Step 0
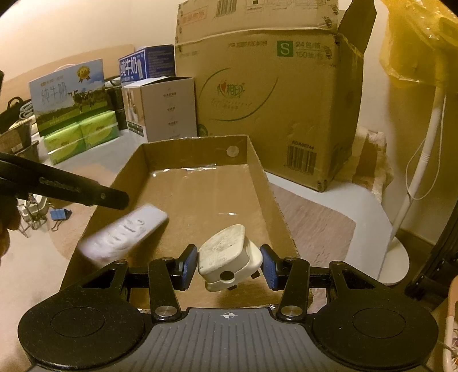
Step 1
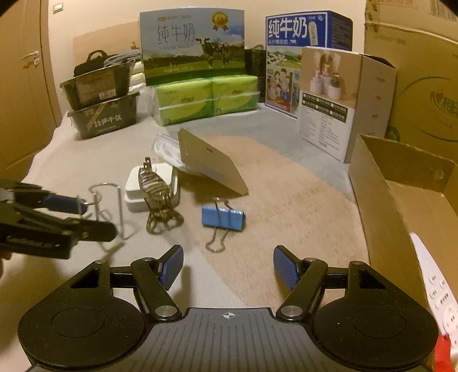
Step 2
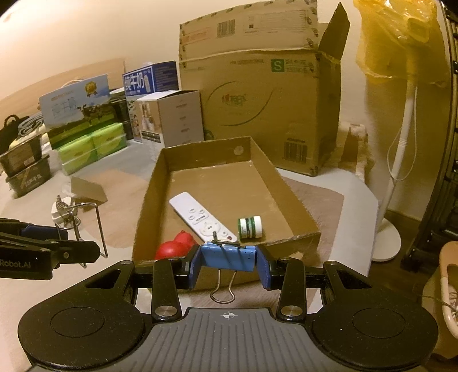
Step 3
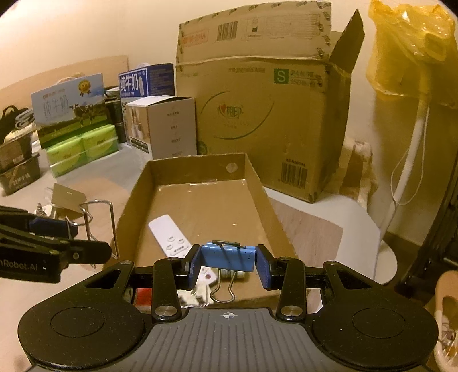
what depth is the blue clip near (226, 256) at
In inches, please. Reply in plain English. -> 5.0 in, roughly.
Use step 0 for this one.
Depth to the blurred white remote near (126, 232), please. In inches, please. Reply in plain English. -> 9.0 in.
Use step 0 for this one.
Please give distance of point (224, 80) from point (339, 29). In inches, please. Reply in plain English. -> Estimated: 9.5 in.
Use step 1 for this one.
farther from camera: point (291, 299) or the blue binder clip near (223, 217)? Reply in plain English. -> The blue binder clip near (223, 217), it's more distant.
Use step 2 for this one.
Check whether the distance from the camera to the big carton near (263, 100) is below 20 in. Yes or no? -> Yes
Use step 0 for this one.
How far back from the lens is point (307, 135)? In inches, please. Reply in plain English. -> Point (307, 135) sits about 12.7 in away.
